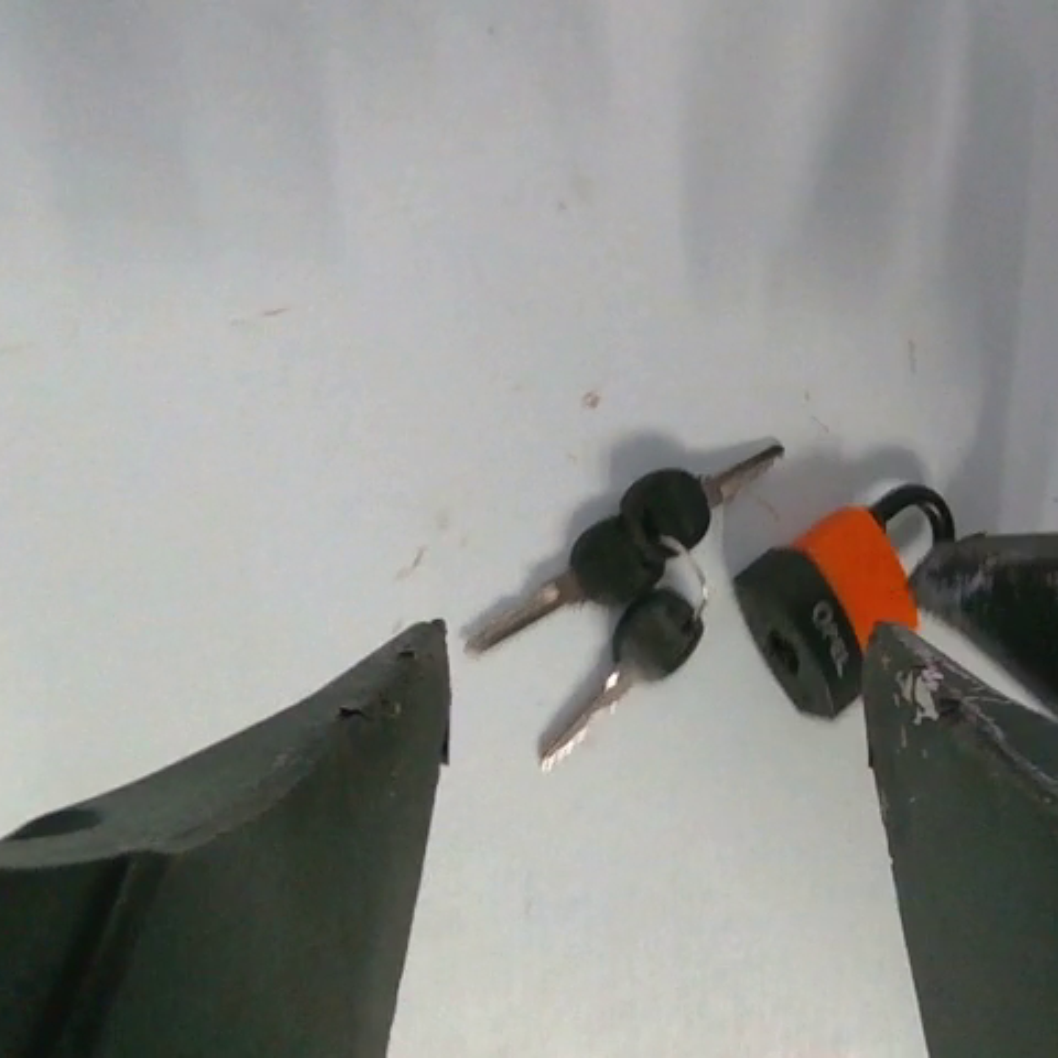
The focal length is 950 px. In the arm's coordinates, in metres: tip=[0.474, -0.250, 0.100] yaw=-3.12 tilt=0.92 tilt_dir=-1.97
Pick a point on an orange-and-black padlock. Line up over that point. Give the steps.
Orange-and-black padlock: pixel (821, 589)
Where the gripper would land: (488, 591)
Gap right in the image ~ 0.082 m
Gap up in the image ~ -0.002 m
Image right, in the arm's axes = (cos(yaw), sin(yaw)) = (cos(-3.12), sin(-3.12)) = (-1.000, -0.022)
Image up, in the arm's axes = (-sin(yaw), cos(yaw)) = (0.022, -1.000)
Move = gap right * image right + gap up * image up = 0.082 * (-1.000, -0.022) + (-0.002) * (0.022, -1.000) = (-0.082, 0.000) m
New position = tip + move = (0.474, -0.250) + (-0.082, 0.000) = (0.392, -0.250) m
Length of the move = sqrt((-0.082)**2 + 0.000**2) = 0.082 m
Already lined up (within 0.02 m)? 0.082 >= 0.02, so no
